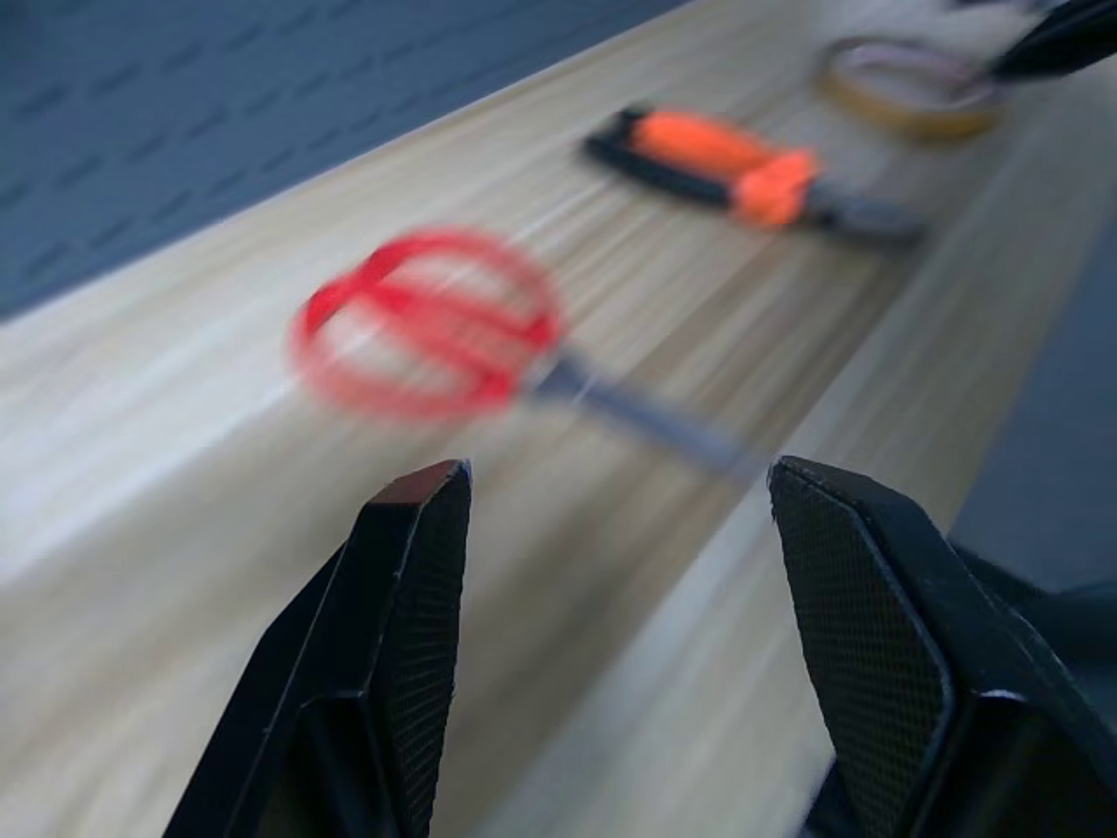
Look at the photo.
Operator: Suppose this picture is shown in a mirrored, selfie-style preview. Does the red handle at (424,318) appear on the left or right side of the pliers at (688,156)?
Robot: right
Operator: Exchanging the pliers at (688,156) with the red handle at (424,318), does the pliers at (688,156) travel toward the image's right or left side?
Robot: left
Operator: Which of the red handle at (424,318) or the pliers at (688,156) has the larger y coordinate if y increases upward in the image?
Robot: the pliers
